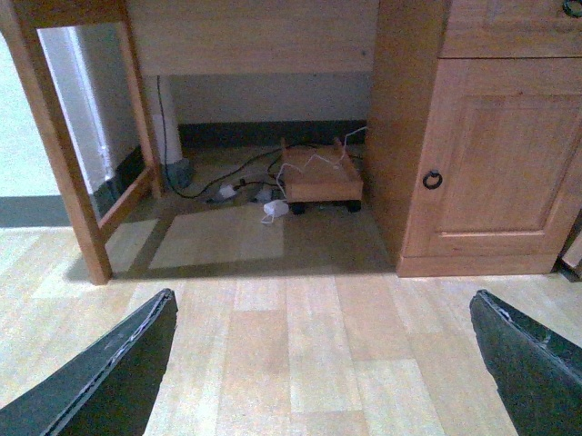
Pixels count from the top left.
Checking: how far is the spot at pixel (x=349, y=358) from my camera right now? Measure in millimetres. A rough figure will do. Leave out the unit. 733
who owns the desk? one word Unknown
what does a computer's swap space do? It uses disk storage to hold memory pages when RAM runs short.
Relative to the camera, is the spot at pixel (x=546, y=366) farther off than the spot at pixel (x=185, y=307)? no
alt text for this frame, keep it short Wooden desk with cables underneath
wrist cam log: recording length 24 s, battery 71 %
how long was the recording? The recording was 24 s long.
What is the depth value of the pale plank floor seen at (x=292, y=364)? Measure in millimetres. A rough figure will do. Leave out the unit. 721
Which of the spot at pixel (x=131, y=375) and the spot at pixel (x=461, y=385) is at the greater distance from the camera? spot at pixel (x=461, y=385)
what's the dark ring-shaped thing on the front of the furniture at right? a pull handle
